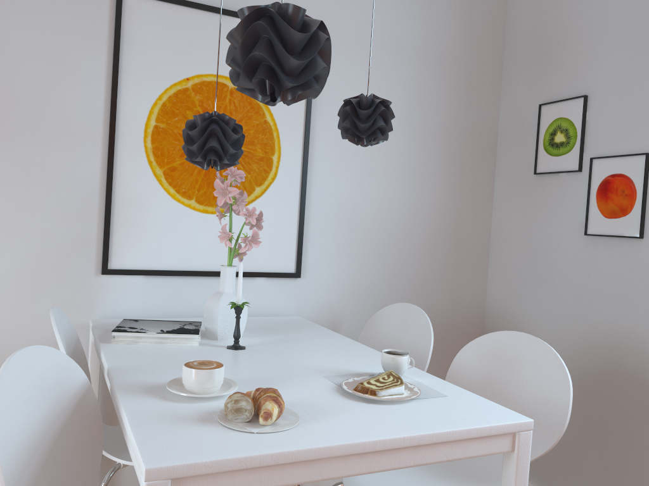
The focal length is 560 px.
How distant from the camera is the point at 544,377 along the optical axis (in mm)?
1648

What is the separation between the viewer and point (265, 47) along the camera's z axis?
4.86 ft

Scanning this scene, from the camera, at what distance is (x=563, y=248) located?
2438mm

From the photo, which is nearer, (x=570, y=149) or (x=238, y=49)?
(x=238, y=49)

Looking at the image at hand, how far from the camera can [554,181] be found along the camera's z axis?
2.50 m

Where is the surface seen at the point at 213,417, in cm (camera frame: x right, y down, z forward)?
(-19, 36, 112)

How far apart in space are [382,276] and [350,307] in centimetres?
21

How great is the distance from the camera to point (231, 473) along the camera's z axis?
3.13 ft

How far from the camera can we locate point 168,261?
2.16m

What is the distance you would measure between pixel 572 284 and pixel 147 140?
1840mm

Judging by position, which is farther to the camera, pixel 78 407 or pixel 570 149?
pixel 570 149

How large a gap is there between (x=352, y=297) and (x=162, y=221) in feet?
2.97

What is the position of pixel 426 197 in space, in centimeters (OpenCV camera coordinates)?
(57, -19, 266)

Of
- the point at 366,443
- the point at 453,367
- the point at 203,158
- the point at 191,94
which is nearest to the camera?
the point at 366,443

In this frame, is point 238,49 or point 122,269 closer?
point 238,49

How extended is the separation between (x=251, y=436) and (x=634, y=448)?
1758mm

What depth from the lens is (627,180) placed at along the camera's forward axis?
7.14 feet

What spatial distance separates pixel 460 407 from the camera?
1.28m

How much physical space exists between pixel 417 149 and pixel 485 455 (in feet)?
5.54

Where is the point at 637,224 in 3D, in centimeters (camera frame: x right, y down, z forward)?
(125, -5, 213)

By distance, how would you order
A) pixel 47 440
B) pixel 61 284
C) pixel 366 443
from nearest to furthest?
pixel 366 443, pixel 47 440, pixel 61 284

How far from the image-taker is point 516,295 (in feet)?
8.75

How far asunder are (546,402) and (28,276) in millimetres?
1736
